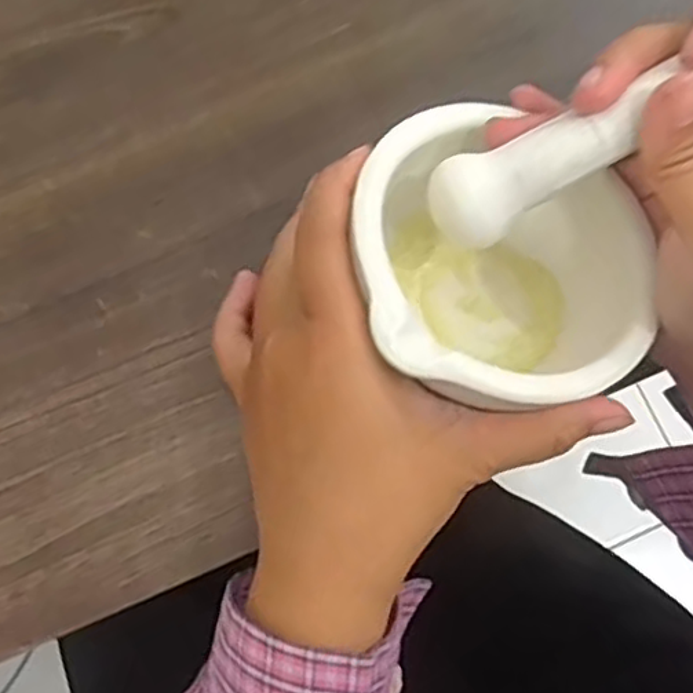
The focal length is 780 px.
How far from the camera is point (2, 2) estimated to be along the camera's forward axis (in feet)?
1.019

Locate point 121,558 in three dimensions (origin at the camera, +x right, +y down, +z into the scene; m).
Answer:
(-0.074, 0.070, 0.261)

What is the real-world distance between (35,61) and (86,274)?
9.1 cm

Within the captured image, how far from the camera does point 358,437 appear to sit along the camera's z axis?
0.702 ft

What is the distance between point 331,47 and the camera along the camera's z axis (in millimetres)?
308

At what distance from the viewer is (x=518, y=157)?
0.724 ft

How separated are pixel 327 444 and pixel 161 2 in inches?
7.96

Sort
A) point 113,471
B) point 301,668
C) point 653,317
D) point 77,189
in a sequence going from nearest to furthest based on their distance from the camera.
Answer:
point 301,668 → point 653,317 → point 113,471 → point 77,189

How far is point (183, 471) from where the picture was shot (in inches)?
10.48

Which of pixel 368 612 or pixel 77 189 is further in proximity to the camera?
pixel 77 189

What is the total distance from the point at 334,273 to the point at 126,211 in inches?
4.30

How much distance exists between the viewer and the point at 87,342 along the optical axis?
10.94 inches

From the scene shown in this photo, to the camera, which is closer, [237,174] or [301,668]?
[301,668]

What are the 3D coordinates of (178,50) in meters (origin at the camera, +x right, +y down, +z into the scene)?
(-0.066, -0.116, 0.306)

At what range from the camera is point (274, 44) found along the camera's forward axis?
0.306 meters

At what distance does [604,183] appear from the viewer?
254 mm

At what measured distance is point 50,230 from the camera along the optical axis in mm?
288

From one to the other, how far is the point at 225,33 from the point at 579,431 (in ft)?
0.668

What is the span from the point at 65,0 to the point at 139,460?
0.614ft

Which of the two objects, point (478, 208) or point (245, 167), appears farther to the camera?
point (245, 167)

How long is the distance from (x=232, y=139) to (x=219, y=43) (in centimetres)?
4.1

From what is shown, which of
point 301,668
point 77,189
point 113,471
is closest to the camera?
point 301,668

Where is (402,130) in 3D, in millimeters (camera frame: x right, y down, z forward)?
(17, -67, 240)
